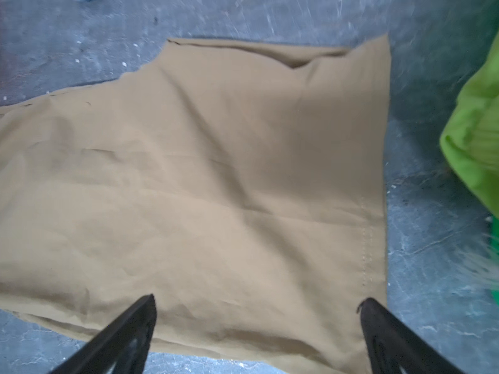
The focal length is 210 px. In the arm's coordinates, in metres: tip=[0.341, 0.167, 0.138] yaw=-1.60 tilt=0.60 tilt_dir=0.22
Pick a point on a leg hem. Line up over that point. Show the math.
Leg hem: pixel (373, 181)
Going straight down, the gripper lands at: (276, 252)
Offset right in the picture ≈ 0.099 m
Offset up in the picture ≈ 0.068 m
Picture right, in the arm's axes = (cos(yaw), sin(yaw)) = (cos(-1.60), sin(-1.60)) = (-0.029, -1.000)
Picture up, in the arm's axes = (-sin(yaw), cos(yaw)) = (1.000, -0.029)
Move = offset right × picture right + offset up × picture up = 0.099 × (-0.029, -1.000) + 0.068 × (1.000, -0.029) = (0.065, -0.101) m
Target = tip + move = (0.341, 0.167) + (0.065, -0.101) = (0.406, 0.066) m
Length of the move = √(0.065² + (-0.101)²) = 0.120 m
Lined up already (within 0.02 m)? 0.120 ≥ 0.02, so no
